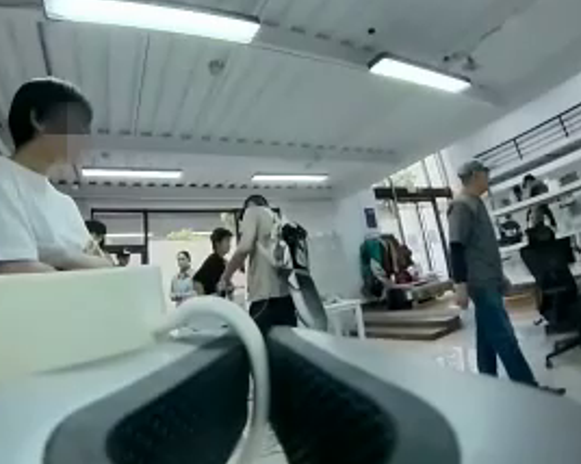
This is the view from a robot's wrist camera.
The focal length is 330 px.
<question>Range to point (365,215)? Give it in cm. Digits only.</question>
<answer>678.9</answer>
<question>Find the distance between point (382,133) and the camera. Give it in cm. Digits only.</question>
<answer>450.4</answer>
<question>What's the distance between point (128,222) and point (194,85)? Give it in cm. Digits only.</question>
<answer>306.6</answer>
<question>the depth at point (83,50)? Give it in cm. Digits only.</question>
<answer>194.5</answer>
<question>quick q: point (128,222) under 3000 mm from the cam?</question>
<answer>no</answer>
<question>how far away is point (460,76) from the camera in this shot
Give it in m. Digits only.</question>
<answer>2.629</answer>
